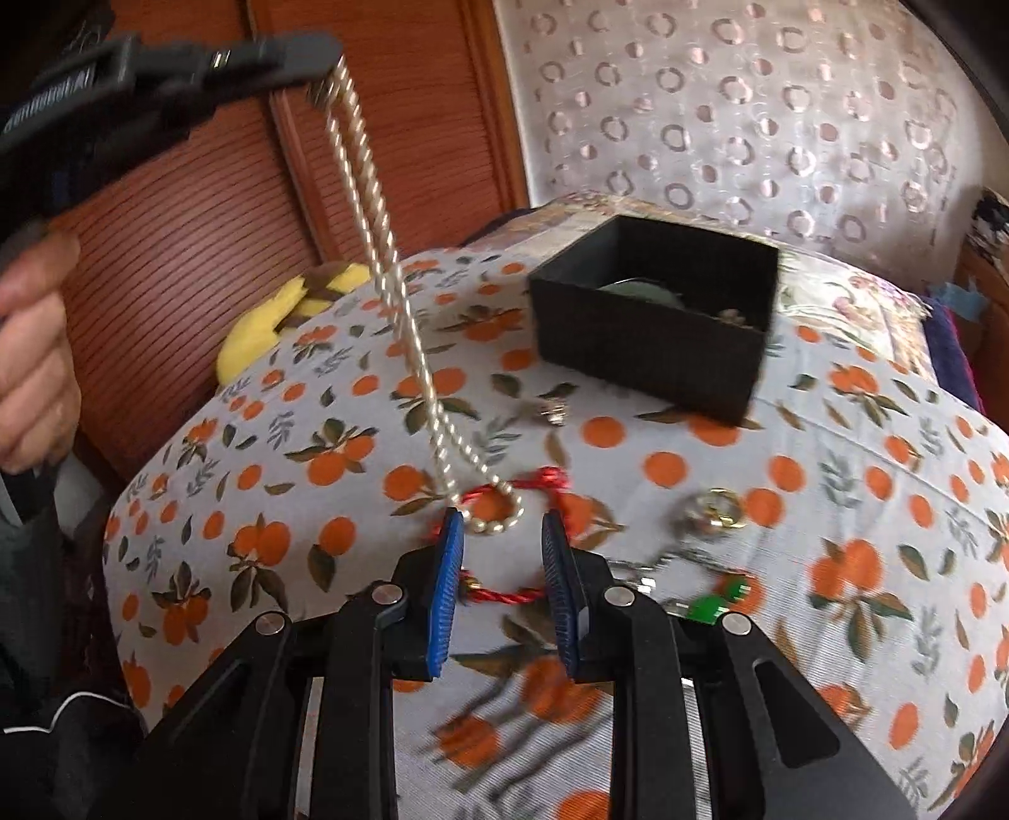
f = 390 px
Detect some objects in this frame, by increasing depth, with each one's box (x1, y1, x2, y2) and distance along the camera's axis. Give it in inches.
green pendant: [687, 594, 729, 624], 4.6 in
green pendant: [723, 575, 752, 603], 4.7 in
gold ring: [687, 488, 746, 536], 5.6 in
black open box: [529, 216, 779, 425], 6.2 in
red braided bracelet: [431, 466, 570, 606], 6.7 in
small silver earring: [539, 398, 568, 427], 7.8 in
yellow plush toy: [216, 262, 370, 385], 18.3 in

